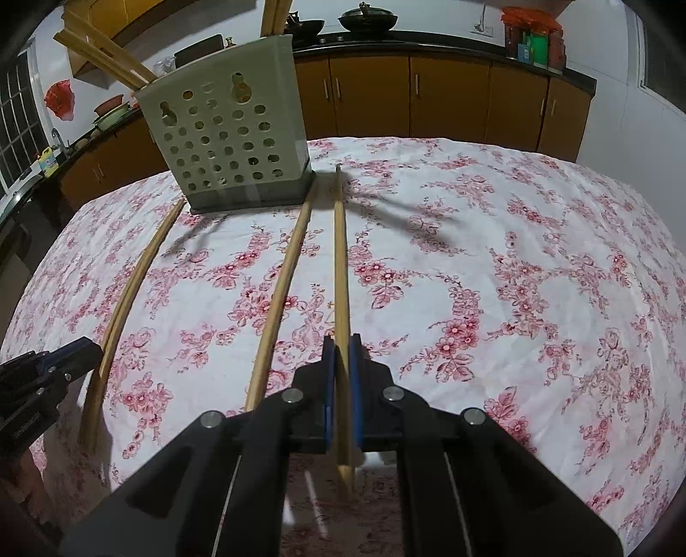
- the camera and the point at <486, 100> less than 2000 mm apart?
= yes
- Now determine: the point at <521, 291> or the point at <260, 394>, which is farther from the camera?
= point at <521, 291>
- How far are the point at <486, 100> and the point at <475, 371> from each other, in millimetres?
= 1447
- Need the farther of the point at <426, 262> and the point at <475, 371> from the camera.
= point at <426, 262>
